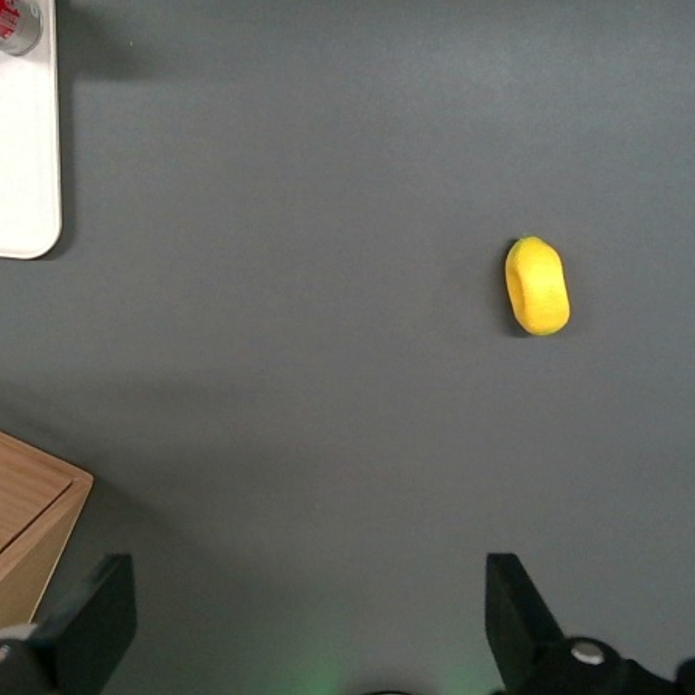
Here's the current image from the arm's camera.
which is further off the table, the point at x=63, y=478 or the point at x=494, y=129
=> The point at x=63, y=478
